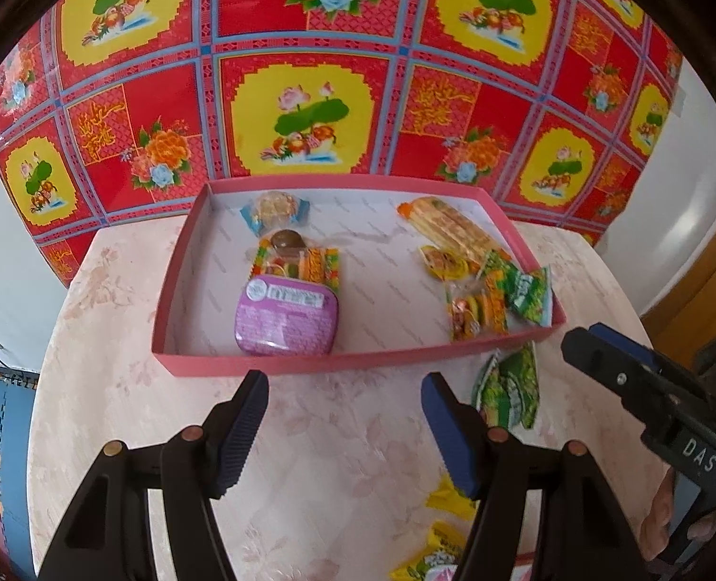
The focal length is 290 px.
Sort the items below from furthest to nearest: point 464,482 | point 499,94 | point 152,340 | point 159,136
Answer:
1. point 499,94
2. point 159,136
3. point 152,340
4. point 464,482

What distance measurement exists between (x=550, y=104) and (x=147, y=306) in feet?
1.339

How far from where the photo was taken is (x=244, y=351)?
6.12 inches

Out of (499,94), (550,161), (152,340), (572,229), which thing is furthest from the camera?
(572,229)

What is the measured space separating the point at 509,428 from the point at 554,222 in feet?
1.121

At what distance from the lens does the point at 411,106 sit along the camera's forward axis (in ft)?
0.682

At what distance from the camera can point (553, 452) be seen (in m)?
0.063

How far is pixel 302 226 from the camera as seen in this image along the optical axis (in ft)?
0.801

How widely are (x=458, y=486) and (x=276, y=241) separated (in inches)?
7.64

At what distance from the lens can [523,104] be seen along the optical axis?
8.06 inches

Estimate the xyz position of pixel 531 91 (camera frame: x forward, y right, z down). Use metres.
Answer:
(0.192, 0.169, -0.191)

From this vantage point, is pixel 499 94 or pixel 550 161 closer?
pixel 499 94

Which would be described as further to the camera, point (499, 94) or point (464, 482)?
point (499, 94)

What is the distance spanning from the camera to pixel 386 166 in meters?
0.255

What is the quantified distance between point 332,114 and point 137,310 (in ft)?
0.716

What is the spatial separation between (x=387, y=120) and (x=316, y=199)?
0.100m

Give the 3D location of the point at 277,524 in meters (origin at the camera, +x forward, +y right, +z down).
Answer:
(0.109, -0.040, 0.121)

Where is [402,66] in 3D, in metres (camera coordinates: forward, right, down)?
(0.177, 0.037, -0.178)

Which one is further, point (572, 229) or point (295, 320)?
point (572, 229)

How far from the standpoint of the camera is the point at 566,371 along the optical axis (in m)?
0.192

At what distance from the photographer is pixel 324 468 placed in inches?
5.26

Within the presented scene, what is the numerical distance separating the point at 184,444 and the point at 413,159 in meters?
0.273

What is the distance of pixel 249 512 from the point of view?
11.0 cm
